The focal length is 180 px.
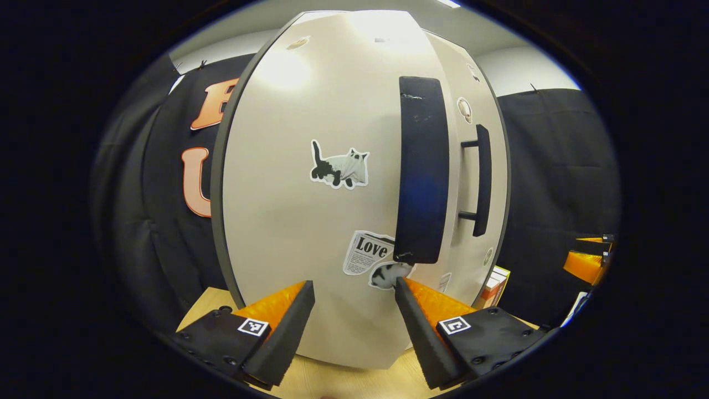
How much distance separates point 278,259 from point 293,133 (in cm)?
14.1

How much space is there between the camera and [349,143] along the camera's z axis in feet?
0.525

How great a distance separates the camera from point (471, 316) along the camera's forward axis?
6.2cm

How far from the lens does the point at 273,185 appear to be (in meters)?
0.153

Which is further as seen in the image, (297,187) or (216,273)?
(216,273)

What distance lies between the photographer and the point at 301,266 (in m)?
0.164

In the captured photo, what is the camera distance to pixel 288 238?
16.0cm

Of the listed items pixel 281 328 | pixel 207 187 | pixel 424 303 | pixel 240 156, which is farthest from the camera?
pixel 207 187

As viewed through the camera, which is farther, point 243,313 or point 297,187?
point 297,187

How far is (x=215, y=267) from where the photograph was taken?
618 mm

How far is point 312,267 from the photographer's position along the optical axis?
16.6 cm

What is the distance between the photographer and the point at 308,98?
0.147 meters

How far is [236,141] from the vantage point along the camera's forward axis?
0.460 ft

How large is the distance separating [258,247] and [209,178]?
66.5cm

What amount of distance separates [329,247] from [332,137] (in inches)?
4.78

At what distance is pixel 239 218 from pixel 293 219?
0.058 m

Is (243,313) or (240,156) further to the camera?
(240,156)

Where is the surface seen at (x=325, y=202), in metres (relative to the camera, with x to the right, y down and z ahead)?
(-0.026, 0.001, 0.163)

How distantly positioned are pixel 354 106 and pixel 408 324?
0.220 m

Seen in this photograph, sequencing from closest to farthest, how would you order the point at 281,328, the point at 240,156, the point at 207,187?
the point at 281,328
the point at 240,156
the point at 207,187

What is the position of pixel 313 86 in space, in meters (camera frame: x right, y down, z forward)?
(-0.042, -0.137, 0.145)

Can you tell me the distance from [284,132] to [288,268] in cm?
15.4

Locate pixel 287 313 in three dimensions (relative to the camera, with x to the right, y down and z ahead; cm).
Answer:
(-4.2, 8.2, 8.6)
